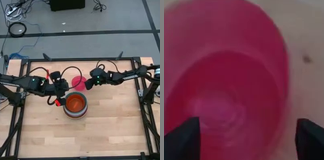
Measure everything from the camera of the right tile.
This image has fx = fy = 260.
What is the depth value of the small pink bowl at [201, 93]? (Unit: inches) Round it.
7 in
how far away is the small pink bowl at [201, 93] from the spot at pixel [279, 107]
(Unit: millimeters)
57 mm
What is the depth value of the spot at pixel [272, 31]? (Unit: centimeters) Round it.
18 cm
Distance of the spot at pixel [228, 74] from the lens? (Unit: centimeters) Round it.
18 cm
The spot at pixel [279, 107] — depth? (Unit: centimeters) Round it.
16 cm
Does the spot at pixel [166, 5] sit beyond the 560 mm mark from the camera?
no
